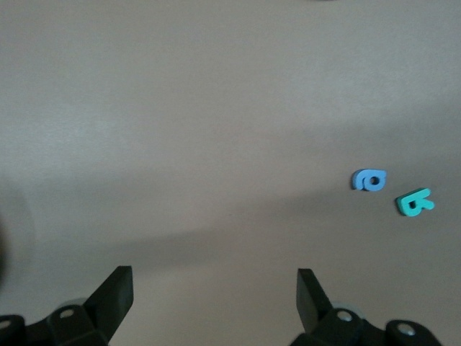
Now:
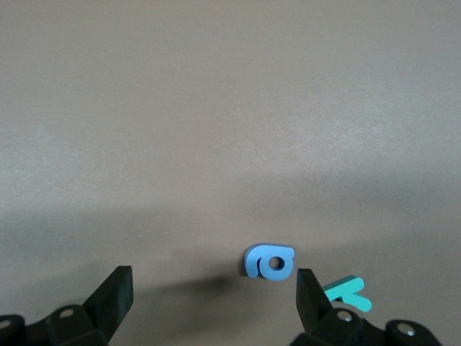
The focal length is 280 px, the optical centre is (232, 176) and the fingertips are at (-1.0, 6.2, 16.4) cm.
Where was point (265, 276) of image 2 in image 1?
[367, 189]
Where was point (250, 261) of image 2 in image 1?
[358, 179]
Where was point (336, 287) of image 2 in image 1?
[411, 195]
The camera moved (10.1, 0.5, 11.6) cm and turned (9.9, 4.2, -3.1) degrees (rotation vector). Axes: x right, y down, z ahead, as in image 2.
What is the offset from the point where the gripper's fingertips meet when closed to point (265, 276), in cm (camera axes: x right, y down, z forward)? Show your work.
Match in image 1: (367, 189)
Lens distortion: small
Without the rotation = (367, 189) rotated by (-9.9, -4.2, 3.1) degrees = (343, 244)
Parallax in x = 343 - 265 = 78 px
Pixels from centre = 343 - 232 = 111 px
Depth = (focal length × move right - pixels from centre × move ahead) / parallax = (280 × 10.1 - 111 × 11.6) / 78 = (2828 - 1287.6) / 78 = 1540.4 / 78 = 19.7 cm
Right of the camera = (x - centre x) × depth / focal length = (265 - 232) × 19.7 / 280 = 2.3 cm
Down from the camera = (y - centre y) × depth / focal length = (276 - 176) × 19.7 / 280 = 7.0 cm
From the fingertips = (right, down, depth) - fingertips = (2.3, 7.0, 19.7) - (-1.0, 6.2, 16.4) = (3.3, 0.8, 3.3) cm
Is that point where the fingertips would close? no
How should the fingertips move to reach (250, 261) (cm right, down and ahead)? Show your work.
Match in image 1: (358, 179)
Lens distortion: small
Without the rotation = (358, 179) rotated by (-9.9, -4.2, 3.1) degrees = (334, 233)
Parallax in x = 334 - 250 = 84 px
Pixels from centre = 334 - 232 = 102 px
Depth = (focal length × move right - pixels from centre × move ahead) / parallax = (280 × 10.1 - 102 × 11.6) / 84 = (2828 - 1183.2) / 84 = 1644.8 / 84 = 19.6 cm
Right of the camera = (x - centre x) × depth / focal length = (250 - 232) × 19.6 / 280 = 1.3 cm
Down from the camera = (y - centre y) × depth / focal length = (261 - 176) × 19.6 / 280 = 6.0 cm
From the fingertips = (right, down, depth) - fingertips = (1.3, 6.0, 19.6) - (-1.0, 6.2, 16.4) = (2.3, -0.2, 3.2) cm
Is that point where the fingertips would close? no
